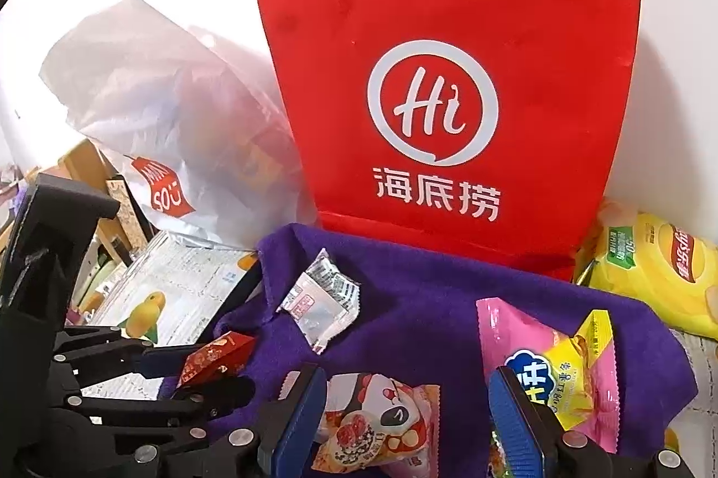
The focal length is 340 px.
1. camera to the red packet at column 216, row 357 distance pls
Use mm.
152 mm
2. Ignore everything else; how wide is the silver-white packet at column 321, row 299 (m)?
0.054 m
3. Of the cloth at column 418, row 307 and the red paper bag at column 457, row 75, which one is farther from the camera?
the cloth
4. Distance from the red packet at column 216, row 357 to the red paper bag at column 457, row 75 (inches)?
7.8 in
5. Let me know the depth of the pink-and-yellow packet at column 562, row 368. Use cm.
16.0 cm
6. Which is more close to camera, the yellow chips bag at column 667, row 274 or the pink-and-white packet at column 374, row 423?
the pink-and-white packet
